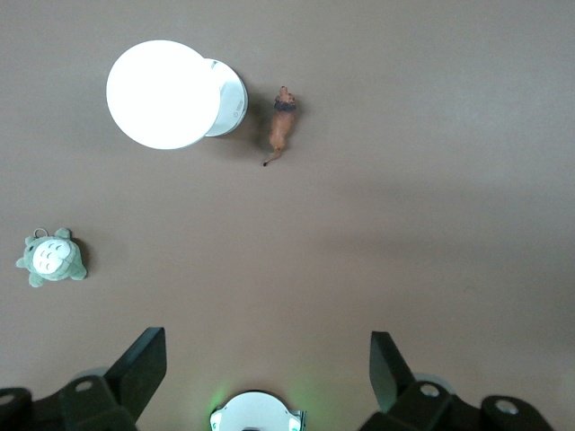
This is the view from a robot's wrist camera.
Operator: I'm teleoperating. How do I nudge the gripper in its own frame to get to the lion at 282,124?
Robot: 0.2 cm left, 17.4 cm up, 38.0 cm forward.
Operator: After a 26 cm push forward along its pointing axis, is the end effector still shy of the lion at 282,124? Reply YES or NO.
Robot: YES.
